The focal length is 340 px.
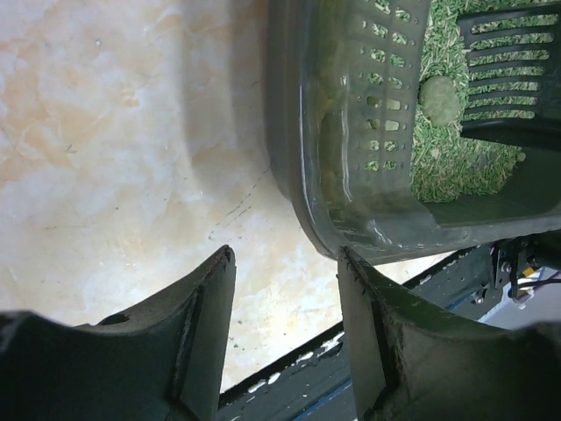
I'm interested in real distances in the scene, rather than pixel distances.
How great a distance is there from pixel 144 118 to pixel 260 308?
0.15 metres

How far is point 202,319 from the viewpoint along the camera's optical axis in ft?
0.30

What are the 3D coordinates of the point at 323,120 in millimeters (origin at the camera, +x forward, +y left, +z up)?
(153, -17, 40)

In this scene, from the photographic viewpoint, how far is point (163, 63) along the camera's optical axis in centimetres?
17.6

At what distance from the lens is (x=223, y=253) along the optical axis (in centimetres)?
13.7

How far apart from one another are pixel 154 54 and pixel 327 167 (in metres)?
0.10

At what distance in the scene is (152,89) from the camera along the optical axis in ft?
0.58

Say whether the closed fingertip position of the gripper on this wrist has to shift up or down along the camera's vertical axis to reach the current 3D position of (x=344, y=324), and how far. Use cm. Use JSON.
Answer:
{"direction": "down", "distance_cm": 2.5}

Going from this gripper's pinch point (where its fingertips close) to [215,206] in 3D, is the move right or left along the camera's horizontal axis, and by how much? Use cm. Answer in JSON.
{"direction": "left", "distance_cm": 4.4}

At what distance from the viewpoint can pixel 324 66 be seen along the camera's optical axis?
0.15 meters

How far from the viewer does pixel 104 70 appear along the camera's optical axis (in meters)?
0.16

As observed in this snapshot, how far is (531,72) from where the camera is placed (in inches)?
9.45

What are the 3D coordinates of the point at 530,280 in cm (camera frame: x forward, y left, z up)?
(48.6, -35.3, -9.9)

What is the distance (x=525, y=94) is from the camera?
0.812ft

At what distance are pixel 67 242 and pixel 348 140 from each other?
0.494 feet

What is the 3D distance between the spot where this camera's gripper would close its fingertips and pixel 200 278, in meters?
0.05

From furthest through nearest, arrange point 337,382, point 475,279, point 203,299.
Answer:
1. point 475,279
2. point 337,382
3. point 203,299

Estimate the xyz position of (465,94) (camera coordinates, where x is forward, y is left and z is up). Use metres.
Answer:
(0.261, -0.139, 0.090)

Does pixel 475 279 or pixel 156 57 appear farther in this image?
pixel 475 279

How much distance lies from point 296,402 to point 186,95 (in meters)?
0.27

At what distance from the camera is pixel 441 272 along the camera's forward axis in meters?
0.37

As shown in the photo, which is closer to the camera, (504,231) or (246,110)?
(246,110)

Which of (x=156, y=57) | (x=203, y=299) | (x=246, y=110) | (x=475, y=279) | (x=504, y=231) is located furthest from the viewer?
(x=475, y=279)

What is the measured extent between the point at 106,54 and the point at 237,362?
219 millimetres

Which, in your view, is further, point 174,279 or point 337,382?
point 337,382

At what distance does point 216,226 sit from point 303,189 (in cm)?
7.9

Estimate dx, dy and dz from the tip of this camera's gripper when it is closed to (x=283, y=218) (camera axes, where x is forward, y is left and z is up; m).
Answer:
(0.094, 0.002, 0.014)
